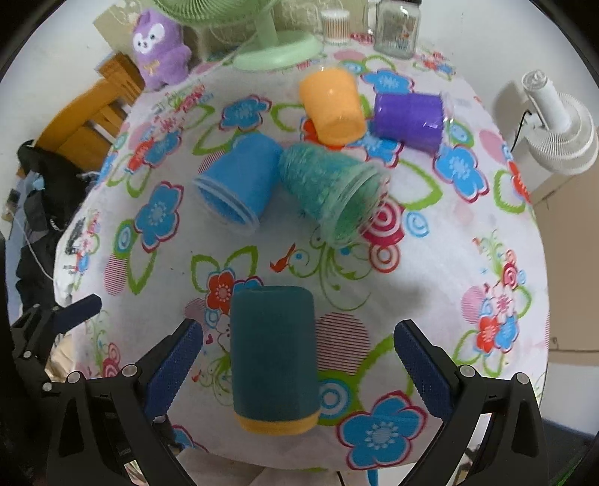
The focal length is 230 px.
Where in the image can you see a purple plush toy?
[161,49]

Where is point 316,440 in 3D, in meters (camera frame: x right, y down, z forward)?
(0.018, 0.176, 0.168)

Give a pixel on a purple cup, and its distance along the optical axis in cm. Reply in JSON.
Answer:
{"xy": [407, 119], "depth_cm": 18.0}

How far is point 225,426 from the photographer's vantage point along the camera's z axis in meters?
0.181

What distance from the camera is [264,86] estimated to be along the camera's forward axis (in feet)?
0.945

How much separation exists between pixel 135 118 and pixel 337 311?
0.537 meters

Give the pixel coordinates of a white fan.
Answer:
(558, 123)

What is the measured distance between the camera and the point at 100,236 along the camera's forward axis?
10.58 inches

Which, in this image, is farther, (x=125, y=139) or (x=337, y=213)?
(x=125, y=139)

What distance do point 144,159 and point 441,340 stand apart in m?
0.466

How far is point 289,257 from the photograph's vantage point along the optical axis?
0.215 m

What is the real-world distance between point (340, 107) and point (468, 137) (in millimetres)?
195

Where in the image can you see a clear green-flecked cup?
(330, 186)

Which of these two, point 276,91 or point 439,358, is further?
point 276,91

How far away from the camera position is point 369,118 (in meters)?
0.244

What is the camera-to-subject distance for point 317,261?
0.689ft

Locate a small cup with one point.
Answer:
[334, 26]

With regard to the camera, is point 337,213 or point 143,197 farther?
point 143,197

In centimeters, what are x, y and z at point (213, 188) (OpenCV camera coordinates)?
(-6.3, -5.1, 16.0)

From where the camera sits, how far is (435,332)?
0.581ft

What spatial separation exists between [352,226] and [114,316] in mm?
317

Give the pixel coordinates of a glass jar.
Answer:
(396, 29)

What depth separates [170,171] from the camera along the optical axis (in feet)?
0.886
